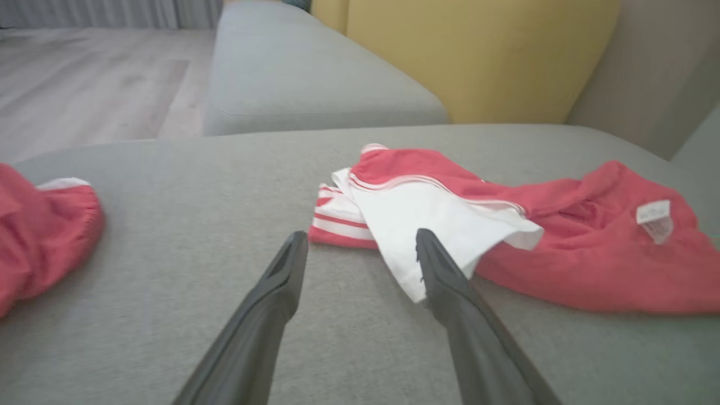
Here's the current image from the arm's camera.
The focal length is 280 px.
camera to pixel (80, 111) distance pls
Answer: I'd say 1.162m.
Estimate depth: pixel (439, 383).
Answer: 0.161m.
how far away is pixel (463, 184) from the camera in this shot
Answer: I'd estimate 0.254m.
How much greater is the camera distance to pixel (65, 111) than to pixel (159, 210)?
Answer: 0.915m behind.
